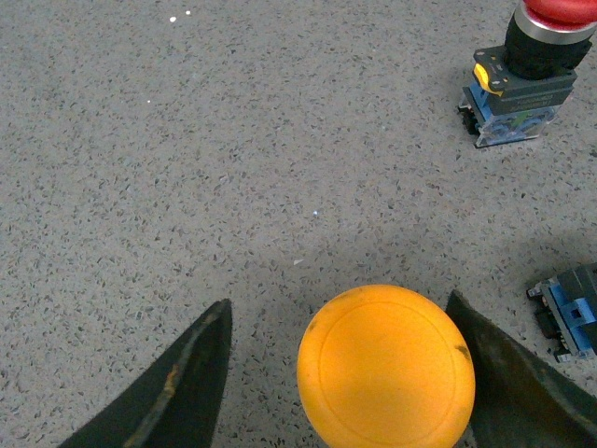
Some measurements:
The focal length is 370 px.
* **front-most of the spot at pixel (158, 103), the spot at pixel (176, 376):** the spot at pixel (176, 376)
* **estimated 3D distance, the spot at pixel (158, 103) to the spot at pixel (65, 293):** 12 cm
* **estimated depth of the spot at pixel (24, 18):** 27 cm
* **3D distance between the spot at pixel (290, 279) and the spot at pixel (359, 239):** 4 cm
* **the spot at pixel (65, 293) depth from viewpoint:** 17 cm
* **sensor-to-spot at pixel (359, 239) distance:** 17 cm
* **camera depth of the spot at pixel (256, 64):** 23 cm
